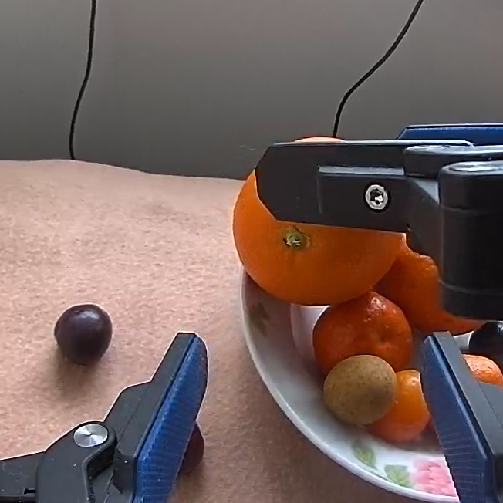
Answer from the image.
Query: If this image were split down the middle into two tiles, which tile would hold the tan round fruit at pixel (x=359, y=390), right or left?
A) left B) right
Result: B) right
Query: If this photo were mirrored side-to-side, on which side of centre would the tan round fruit at pixel (x=359, y=390) be: right or left?
A) right B) left
Result: B) left
